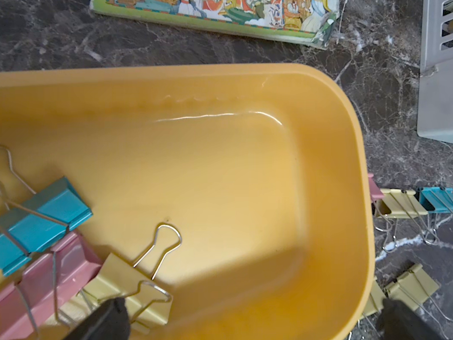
the pink clip near (x=78, y=262) lateral position vs fingertips (centimetres) = 9.4 to the left
